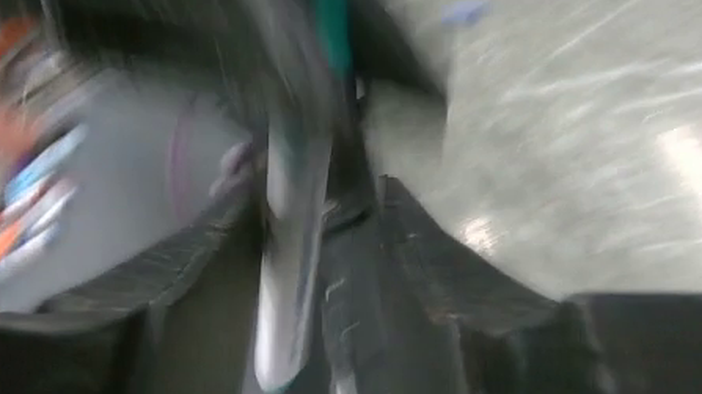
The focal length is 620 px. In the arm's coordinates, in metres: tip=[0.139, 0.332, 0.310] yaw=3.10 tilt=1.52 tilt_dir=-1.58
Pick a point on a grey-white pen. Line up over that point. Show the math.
Grey-white pen: at (292, 273)
Where the gripper would land: (318, 191)
Error right in the picture ≈ -0.004 m
Error up in the picture ≈ -0.021 m
Picture right, in the arm's axes = (cos(yaw), sin(yaw)) = (cos(3.10), sin(3.10)) = (-0.999, 0.042)
Picture up, in the arm's axes = (-sin(yaw), cos(yaw)) = (-0.042, -0.999)
Move = error right × picture right + error up × picture up = -0.004 × (-0.999, 0.042) + (-0.021) × (-0.042, -0.999) = (0.005, 0.021) m
Target = tip + move = (0.139, 0.332) + (0.005, 0.021) = (0.144, 0.353) m
Length of the move = √(0.005² + 0.021²) = 0.022 m
Lined up before moving (within 0.02 m)? 0.022 ≥ 0.02, so no
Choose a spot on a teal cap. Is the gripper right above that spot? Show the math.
Teal cap: at (329, 21)
Where the gripper would land: (318, 191)
Error right in the picture ≈ 0.035 m
Error up in the picture ≈ -0.003 m
Picture right, in the arm's axes = (cos(yaw), sin(yaw)) = (cos(3.10), sin(3.10)) = (-0.999, 0.042)
Picture up, in the arm's axes = (-sin(yaw), cos(yaw)) = (-0.042, -0.999)
Move = error right × picture right + error up × picture up = 0.035 × (-0.999, 0.042) + (-0.003) × (-0.042, -0.999) = (-0.035, 0.004) m
Target = tip + move = (0.139, 0.332) + (-0.035, 0.004) = (0.104, 0.336) m
Length of the move = √((-0.035)² + 0.004²) = 0.035 m
Lined up (within 0.02 m)? 0.035 ≥ 0.02, so no
